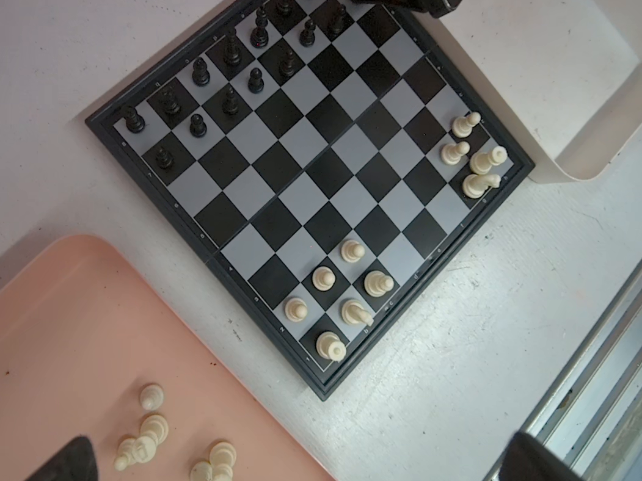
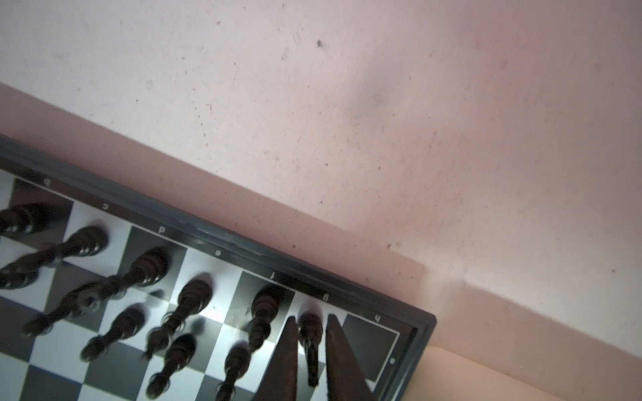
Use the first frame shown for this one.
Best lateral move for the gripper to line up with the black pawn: left.
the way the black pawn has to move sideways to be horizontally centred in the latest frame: right.
